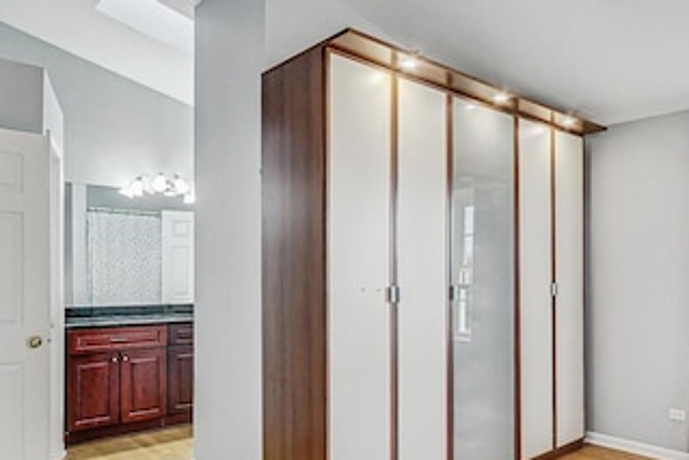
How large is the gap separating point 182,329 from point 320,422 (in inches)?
105

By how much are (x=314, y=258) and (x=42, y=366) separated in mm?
1741

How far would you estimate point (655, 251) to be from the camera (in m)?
3.81

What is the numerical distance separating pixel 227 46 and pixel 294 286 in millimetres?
1564

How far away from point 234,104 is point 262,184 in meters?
0.61

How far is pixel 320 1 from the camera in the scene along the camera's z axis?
3.42 meters

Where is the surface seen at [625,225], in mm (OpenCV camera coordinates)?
(2098, -37, 4032)

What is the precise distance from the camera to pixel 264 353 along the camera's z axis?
3256 mm

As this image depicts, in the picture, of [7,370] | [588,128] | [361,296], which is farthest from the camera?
[588,128]

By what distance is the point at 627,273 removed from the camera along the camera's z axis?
13.1 feet

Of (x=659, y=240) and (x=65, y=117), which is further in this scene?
(x=65, y=117)

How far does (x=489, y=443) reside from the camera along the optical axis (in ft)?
11.3

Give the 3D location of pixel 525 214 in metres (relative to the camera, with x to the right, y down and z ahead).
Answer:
(1.23, -0.10, 3.76)

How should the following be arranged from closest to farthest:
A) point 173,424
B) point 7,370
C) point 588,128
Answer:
point 7,370, point 588,128, point 173,424

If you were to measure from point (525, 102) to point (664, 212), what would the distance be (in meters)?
1.29

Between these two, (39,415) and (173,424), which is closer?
(39,415)

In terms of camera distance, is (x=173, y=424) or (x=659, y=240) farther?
(x=173, y=424)

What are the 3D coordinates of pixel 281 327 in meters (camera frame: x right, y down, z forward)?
(-0.28, 0.50, 3.09)

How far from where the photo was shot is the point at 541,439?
12.3ft

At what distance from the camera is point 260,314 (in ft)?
10.9

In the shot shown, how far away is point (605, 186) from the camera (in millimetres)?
4179

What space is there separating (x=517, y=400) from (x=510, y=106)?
190 centimetres

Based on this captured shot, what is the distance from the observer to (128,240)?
229 inches
